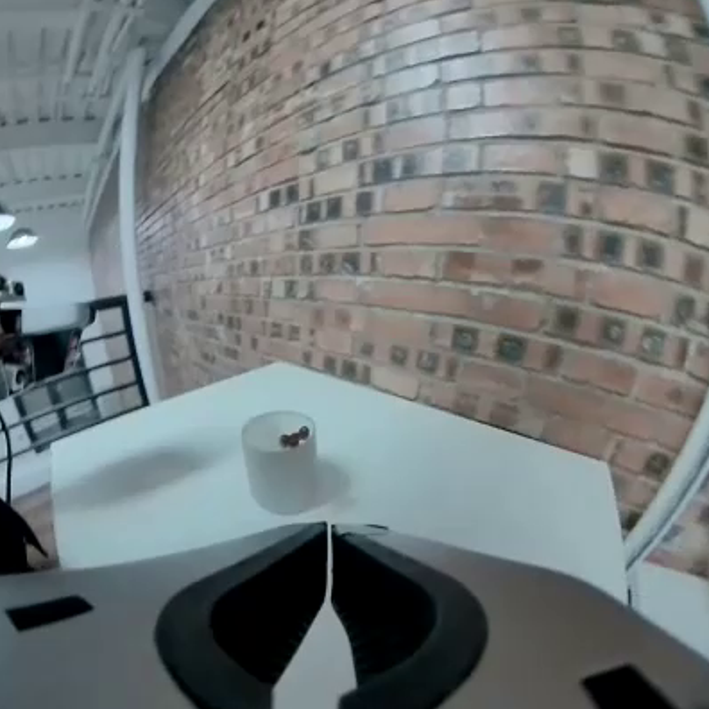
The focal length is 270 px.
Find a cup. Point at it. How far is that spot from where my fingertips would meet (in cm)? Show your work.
Where the fingertips would meet: at (313, 516), depth ≈ 10.7 cm
Cup: at (278, 461), depth ≈ 26.4 cm
Forward = object depth - fingertip depth = 26.4 - 10.7 = 15.7 cm
Right of the fingertips ≈ -4.5 cm
Down from the fingertips ≈ 1.8 cm
Total distance = sqrt(forward^2 + right^2 + down^2) = sqrt(15.7^2 + (-4.5)^2 + 1.8^2) = 16.4 cm
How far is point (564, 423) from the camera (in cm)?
37.6
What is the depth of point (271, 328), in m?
0.809
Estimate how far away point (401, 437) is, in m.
0.440
